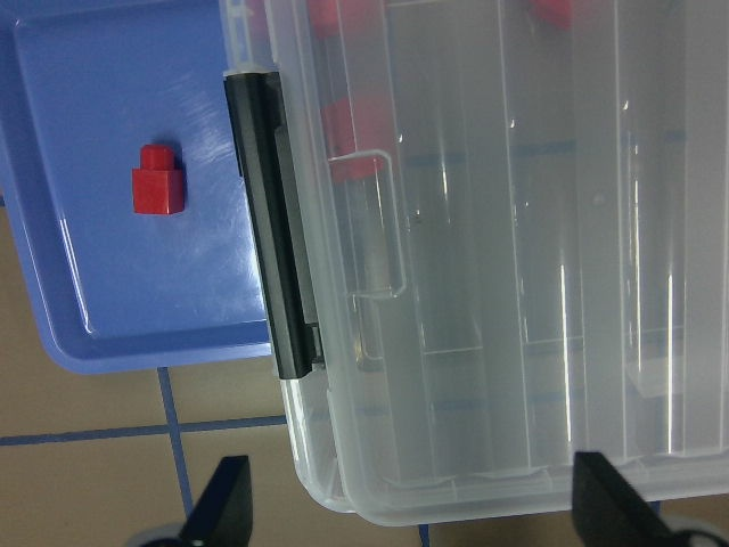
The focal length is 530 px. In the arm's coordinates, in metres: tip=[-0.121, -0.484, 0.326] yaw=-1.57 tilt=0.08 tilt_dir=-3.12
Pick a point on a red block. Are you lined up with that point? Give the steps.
Red block: pixel (156, 186)
Where the gripper would land: (382, 267)
Error right in the image ≈ -0.188 m
Error up in the image ≈ 0.079 m
Image right, in the arm's axes = (cos(yaw), sin(yaw)) = (cos(-1.57), sin(-1.57)) = (0.001, -1.000)
Image up, in the arm's axes = (-sin(yaw), cos(yaw)) = (1.000, 0.001)
Move = error right * image right + error up * image up = -0.188 * (0.001, -1.000) + 0.079 * (1.000, 0.001) = (0.079, 0.188) m
New position = tip + move = (-0.121, -0.484) + (0.079, 0.188) = (-0.042, -0.296) m
Distance to move = sqrt(0.079^2 + 0.188^2) = 0.204 m
Lined up (within 0.02 m)? 0.204 >= 0.02, so no
